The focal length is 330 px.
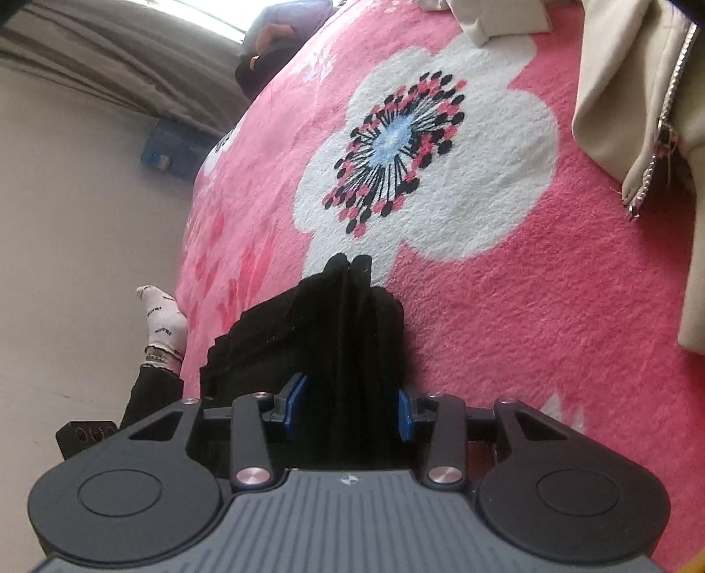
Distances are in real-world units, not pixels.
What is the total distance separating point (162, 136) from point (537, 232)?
160.9cm

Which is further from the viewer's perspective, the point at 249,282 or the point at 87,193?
the point at 87,193

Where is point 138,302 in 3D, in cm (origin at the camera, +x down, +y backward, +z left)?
(0.8, -112.6, 88.3)

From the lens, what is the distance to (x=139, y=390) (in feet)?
1.36

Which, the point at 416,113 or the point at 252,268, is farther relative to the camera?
the point at 252,268

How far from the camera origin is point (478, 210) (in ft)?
0.47

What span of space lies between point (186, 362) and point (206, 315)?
0.09 m

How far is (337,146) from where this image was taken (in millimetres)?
264

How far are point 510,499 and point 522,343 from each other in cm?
7.5

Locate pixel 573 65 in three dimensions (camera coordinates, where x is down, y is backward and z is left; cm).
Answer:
(-12.6, -10.9, -11.7)

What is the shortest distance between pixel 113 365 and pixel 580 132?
137.8cm

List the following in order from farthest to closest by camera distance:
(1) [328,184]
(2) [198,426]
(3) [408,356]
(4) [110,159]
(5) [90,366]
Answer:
1. (4) [110,159]
2. (5) [90,366]
3. (1) [328,184]
4. (3) [408,356]
5. (2) [198,426]

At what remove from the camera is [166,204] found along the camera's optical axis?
132.7cm

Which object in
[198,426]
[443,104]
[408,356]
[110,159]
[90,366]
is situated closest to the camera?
[198,426]

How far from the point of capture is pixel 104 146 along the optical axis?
1.10m

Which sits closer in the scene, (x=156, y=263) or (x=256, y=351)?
(x=256, y=351)

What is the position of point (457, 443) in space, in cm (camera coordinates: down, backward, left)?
(3.2, -6.6, -2.3)

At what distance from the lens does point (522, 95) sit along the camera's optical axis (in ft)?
0.43

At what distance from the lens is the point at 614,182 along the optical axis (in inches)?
3.65

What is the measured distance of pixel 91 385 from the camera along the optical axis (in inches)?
34.92

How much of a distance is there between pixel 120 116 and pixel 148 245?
76.4cm

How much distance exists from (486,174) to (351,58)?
27.7 cm

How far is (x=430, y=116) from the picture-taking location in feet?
0.60
